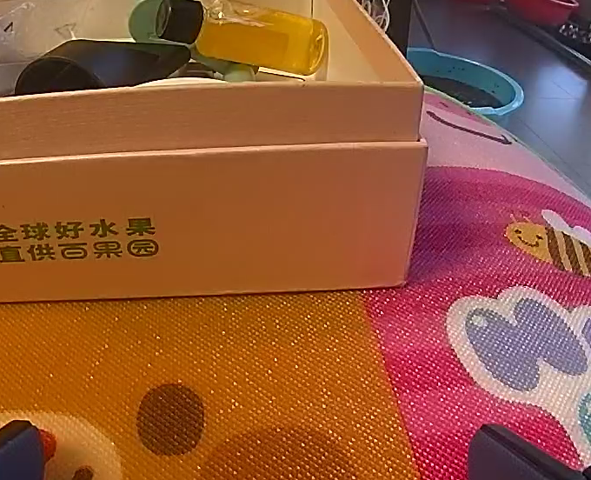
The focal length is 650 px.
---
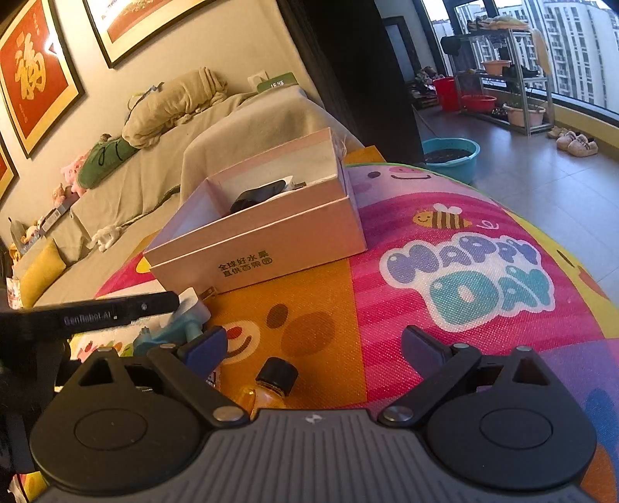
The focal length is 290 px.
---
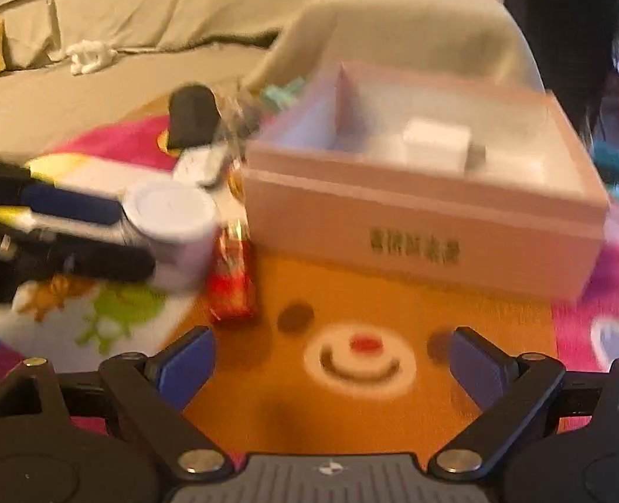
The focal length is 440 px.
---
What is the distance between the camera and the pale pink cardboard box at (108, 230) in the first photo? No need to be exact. Approximately 18 cm.
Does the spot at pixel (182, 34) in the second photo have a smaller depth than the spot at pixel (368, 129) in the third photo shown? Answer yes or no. No.
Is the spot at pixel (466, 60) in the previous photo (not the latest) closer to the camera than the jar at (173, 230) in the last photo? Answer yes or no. No.
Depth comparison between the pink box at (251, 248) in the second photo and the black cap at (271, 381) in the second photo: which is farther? The pink box.
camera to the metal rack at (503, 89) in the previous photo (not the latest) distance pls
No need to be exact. Approximately 169 cm.
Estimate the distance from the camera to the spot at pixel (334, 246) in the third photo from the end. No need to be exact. Approximately 19 cm.
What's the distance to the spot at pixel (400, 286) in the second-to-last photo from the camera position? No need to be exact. Approximately 19 cm.
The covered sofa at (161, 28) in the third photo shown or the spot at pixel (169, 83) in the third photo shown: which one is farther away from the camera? The covered sofa at (161, 28) in the third photo shown.
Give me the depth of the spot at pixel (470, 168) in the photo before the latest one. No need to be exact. Approximately 114 cm.
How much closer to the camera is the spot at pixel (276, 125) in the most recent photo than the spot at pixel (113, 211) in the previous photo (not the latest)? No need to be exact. 88 cm.
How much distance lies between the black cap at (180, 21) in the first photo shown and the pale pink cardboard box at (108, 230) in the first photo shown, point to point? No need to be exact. Approximately 14 cm.
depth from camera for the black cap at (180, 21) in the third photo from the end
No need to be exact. Approximately 28 cm.
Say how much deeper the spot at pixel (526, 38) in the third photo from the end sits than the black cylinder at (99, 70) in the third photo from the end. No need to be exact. Approximately 206 cm.
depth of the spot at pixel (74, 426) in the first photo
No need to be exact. Approximately 16 cm.
